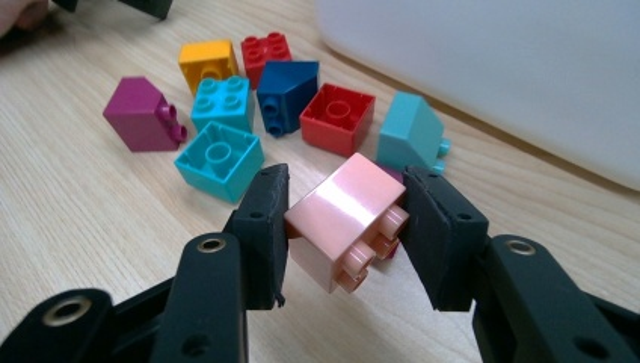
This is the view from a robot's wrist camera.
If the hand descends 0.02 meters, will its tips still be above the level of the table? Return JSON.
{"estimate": true}
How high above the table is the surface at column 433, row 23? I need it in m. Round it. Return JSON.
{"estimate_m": 0.05}
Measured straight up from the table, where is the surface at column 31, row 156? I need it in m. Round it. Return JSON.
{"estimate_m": 0.00}
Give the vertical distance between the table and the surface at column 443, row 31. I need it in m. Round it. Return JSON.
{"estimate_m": 0.05}
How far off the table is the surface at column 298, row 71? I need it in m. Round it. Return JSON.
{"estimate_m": 0.03}
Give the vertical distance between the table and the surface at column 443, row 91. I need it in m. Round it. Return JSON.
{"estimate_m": 0.02}
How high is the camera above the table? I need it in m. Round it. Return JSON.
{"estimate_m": 0.14}
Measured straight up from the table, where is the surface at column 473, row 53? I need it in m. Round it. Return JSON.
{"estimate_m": 0.05}
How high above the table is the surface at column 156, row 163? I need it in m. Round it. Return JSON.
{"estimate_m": 0.00}
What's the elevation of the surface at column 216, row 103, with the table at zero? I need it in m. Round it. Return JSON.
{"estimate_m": 0.02}
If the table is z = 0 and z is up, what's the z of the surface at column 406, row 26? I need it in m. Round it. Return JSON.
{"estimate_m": 0.05}
